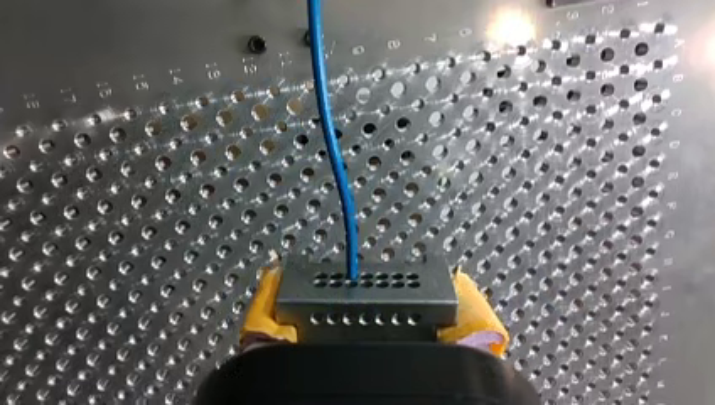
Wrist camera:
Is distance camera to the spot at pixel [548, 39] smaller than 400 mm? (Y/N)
Y

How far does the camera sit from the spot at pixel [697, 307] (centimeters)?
35.1 cm

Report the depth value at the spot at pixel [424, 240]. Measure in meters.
0.320 m

